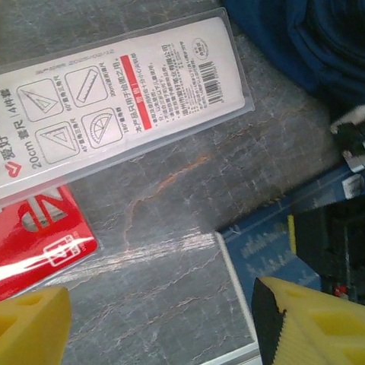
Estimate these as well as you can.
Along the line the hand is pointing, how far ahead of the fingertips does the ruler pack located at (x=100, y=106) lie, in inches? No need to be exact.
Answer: 6 inches
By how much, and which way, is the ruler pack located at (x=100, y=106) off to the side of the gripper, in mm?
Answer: left: 44 millimetres
